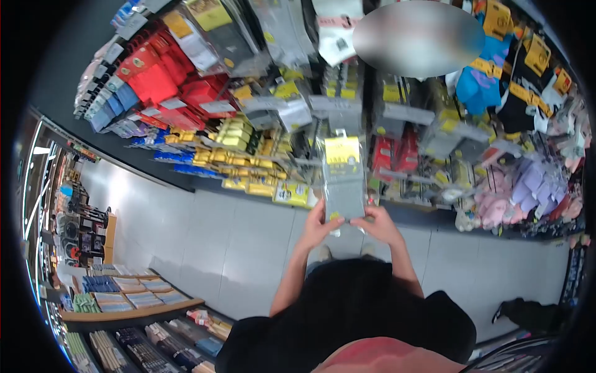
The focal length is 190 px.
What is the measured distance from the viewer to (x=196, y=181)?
186.2 centimetres

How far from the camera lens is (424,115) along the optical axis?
30.3 cm

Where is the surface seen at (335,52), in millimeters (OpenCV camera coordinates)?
(46, -227, 251)

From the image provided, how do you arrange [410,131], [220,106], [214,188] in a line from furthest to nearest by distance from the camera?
[214,188] → [410,131] → [220,106]

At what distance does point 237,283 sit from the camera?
4.836 ft

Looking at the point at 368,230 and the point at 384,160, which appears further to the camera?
the point at 384,160

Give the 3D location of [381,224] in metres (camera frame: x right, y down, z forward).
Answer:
(0.172, 0.079, 0.415)

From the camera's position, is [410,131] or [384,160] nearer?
[410,131]

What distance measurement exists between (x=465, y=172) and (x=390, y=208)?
3.284ft

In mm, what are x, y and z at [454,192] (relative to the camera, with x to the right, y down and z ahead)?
(706, 9, 714)

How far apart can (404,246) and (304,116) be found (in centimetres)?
48.6

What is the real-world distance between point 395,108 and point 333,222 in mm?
278

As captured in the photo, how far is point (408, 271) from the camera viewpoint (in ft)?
1.299

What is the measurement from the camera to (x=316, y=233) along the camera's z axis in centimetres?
43.1

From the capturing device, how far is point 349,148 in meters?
0.388

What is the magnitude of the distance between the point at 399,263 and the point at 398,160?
49.0 cm

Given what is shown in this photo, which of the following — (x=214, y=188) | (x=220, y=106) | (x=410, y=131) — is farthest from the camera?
(x=214, y=188)

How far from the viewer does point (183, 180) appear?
189.8 centimetres

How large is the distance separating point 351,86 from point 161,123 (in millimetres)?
909

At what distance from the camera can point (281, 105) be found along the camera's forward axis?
380 mm

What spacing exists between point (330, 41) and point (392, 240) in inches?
17.02

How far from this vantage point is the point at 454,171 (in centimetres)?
63.7
